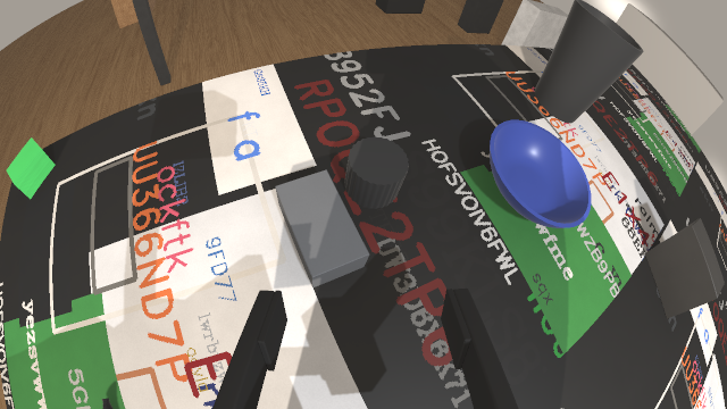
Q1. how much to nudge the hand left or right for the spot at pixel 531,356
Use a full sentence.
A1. Measured sideways from the fingers, the position of the spot at pixel 531,356 is 97 millimeters to the right.

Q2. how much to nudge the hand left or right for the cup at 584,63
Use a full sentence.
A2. Measured sideways from the fingers, the position of the cup at 584,63 is 196 millimeters to the right.

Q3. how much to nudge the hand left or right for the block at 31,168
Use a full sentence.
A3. Measured sideways from the fingers, the position of the block at 31,168 is 256 millimeters to the left.

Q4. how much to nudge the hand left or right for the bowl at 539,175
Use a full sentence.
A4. Measured sideways from the fingers, the position of the bowl at 539,175 is 136 millimeters to the right.

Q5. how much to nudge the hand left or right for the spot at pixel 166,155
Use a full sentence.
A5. Measured sideways from the fingers, the position of the spot at pixel 166,155 is 133 millimeters to the left.

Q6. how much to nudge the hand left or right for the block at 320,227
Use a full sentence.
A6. Measured sideways from the fingers, the position of the block at 320,227 is 20 millimeters to the left.

